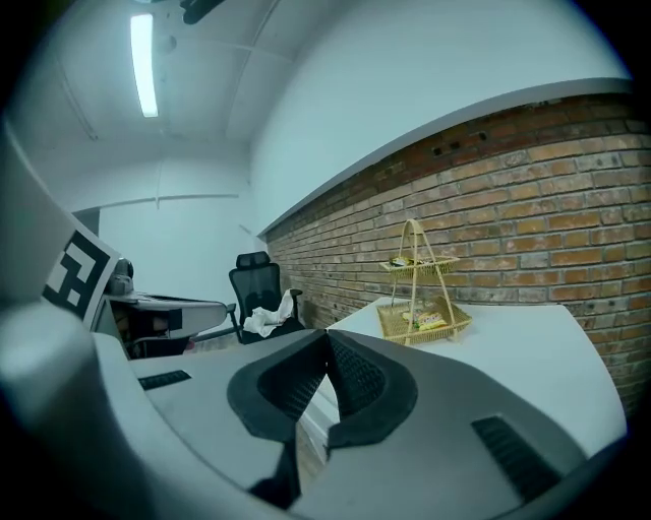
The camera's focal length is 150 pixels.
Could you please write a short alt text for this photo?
A wide-angle view past a gripper shows a white table with a two-tier wicker basket beside a brick wall.

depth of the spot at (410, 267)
35.1cm

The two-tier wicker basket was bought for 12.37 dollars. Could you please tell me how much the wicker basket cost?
The wicker basket cost 12.37 dollars.

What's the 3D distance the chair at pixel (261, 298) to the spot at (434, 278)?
140.4cm

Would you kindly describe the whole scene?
This is a fisheye view of a room with white upper walls, a brick wall on the right and a lit ceiling light. A two-tier wicker basket with some yellow items stands on a white table, and a black office chair with a white cloth on it is in the background. Parts of the gripper fill the foreground.

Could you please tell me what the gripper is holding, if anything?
Nothing; it appears empty.

